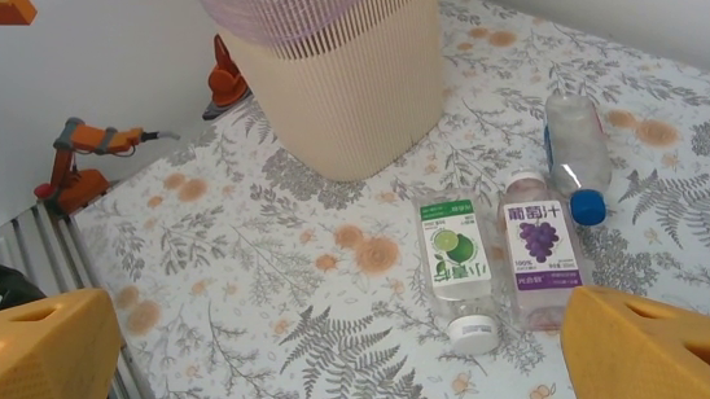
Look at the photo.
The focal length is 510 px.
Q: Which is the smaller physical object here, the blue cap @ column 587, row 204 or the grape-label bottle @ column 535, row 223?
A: The blue cap
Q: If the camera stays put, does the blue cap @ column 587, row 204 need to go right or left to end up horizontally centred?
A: Left
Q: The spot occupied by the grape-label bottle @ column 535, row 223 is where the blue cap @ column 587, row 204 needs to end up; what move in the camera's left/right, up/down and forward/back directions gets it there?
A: Left 5.1 centimeters, down 1.8 centimeters, back 0.3 centimeters
